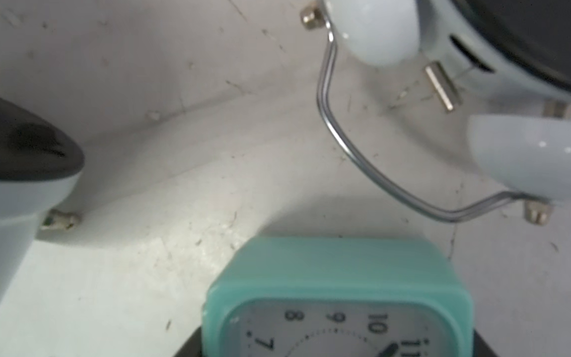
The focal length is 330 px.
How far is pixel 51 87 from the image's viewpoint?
12.1cm

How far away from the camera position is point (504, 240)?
9.7 centimetres

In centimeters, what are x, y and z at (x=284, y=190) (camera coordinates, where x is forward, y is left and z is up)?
(10.9, -0.1, -0.3)

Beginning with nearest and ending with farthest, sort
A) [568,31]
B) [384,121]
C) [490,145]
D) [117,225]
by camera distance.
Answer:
[568,31], [490,145], [384,121], [117,225]

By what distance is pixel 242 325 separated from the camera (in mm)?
76

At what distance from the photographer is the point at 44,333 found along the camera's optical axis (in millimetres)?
133

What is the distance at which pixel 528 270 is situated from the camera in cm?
9.6

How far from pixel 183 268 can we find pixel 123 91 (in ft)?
0.189

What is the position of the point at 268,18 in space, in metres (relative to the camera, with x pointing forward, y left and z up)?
(0.102, 0.005, 0.047)

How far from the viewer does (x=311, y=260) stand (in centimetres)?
8.6

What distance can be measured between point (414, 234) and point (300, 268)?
42 millimetres

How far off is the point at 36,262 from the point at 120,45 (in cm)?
7.6

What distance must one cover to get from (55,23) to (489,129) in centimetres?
13.5

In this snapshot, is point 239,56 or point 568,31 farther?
point 239,56

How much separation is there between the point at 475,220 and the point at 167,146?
101 millimetres

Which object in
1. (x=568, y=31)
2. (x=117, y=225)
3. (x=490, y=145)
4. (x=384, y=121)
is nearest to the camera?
(x=568, y=31)

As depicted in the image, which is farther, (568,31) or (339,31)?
(339,31)

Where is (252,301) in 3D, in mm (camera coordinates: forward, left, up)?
(75, 6, -24)

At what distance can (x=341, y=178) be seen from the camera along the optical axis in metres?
0.104

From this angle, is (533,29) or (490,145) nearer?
(533,29)

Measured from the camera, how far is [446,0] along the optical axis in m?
0.055

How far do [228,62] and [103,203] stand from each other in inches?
2.41

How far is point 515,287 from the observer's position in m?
0.098
